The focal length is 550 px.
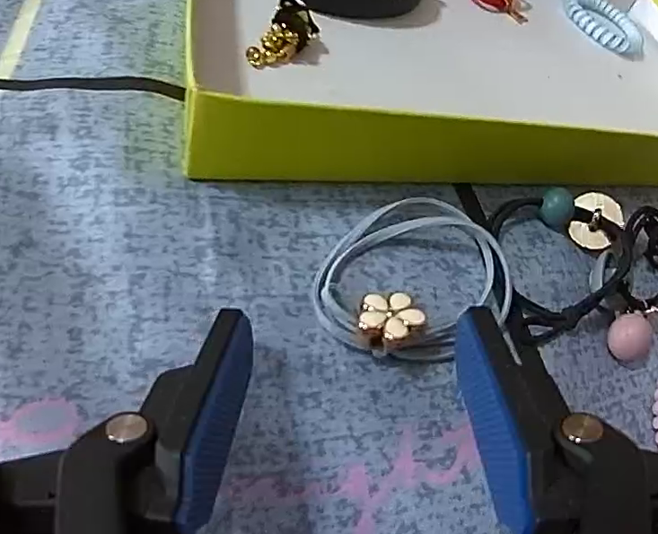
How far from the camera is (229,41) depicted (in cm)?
18.7

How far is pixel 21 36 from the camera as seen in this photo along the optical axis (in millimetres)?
165

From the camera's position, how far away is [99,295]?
13.0cm

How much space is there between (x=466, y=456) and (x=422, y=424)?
1.4cm

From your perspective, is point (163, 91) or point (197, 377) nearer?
point (197, 377)

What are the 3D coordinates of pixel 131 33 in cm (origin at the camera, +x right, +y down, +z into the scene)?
(-7.3, -8.2, 17.7)

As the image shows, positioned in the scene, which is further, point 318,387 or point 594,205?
point 594,205

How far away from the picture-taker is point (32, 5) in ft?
0.57

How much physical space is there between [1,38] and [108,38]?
0.04 metres

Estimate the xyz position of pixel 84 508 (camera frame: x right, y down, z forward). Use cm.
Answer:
(-3.2, 3.3, 6.4)

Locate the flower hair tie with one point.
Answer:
(396, 317)

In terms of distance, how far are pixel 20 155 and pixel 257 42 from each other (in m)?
0.10

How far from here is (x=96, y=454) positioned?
2.87 inches

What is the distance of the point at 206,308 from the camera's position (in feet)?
0.45

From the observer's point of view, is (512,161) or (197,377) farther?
(512,161)

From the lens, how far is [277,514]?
11.5 centimetres

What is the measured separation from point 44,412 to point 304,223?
87 millimetres

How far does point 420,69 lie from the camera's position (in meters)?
0.20

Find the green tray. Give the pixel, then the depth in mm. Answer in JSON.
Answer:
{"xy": [450, 146], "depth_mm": 157}
